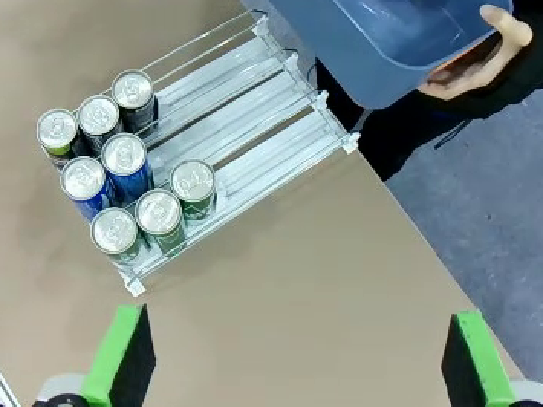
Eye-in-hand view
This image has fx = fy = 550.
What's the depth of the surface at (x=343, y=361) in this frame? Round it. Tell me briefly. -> Roughly 72 centimeters.
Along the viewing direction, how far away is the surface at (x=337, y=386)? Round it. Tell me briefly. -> Around 71 centimeters.
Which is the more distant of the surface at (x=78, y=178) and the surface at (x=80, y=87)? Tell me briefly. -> The surface at (x=80, y=87) is the more distant one.
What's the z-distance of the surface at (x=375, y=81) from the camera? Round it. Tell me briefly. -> The surface at (x=375, y=81) sits about 53 centimeters away.
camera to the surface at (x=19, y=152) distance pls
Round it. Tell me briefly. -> I'd say 74 centimeters.
